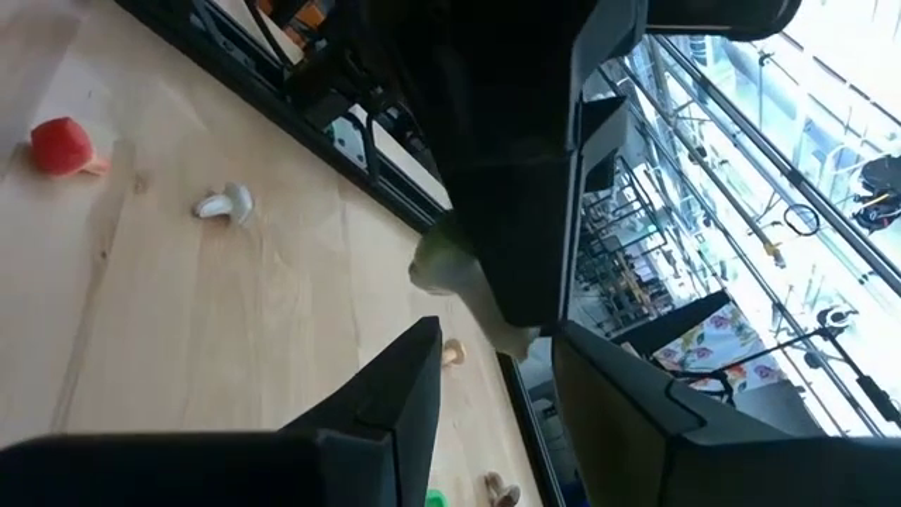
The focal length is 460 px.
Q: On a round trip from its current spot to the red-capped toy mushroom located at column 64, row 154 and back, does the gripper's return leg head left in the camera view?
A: no
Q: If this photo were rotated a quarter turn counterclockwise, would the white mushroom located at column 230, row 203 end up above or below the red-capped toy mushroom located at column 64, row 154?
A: above
